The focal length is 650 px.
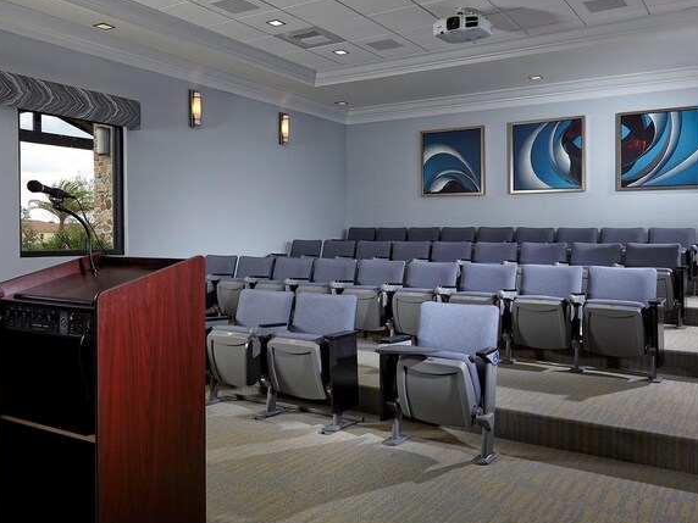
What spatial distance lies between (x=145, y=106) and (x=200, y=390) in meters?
5.50

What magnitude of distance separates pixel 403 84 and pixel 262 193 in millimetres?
2337

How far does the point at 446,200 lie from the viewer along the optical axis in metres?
9.60

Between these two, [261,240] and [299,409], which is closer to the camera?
[299,409]

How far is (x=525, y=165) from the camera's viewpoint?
8893mm

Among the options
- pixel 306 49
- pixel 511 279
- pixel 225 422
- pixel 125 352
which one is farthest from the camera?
pixel 306 49

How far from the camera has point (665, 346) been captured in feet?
15.2

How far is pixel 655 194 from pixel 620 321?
4388mm

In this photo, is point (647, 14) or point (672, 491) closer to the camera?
point (672, 491)

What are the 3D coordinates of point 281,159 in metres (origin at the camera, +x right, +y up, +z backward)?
(-0.93, 1.41, -9.04)

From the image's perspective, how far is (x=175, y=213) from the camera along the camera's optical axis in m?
7.41

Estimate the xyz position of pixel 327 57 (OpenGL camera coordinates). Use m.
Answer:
(-0.25, 2.42, -7.75)

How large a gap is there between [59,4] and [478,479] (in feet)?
16.7

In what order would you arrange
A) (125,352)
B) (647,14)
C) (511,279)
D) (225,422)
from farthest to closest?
(647,14), (511,279), (225,422), (125,352)

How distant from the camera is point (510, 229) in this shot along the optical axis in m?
8.44

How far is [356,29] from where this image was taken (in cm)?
673

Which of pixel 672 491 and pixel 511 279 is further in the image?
pixel 511 279

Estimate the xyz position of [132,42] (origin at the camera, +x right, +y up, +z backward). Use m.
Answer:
(-2.20, 2.24, -6.69)

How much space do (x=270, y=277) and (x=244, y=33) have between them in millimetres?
2557

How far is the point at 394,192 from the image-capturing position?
10.1m

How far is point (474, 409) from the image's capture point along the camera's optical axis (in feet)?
10.7

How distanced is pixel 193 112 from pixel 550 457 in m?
5.74

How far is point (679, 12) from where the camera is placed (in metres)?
6.15
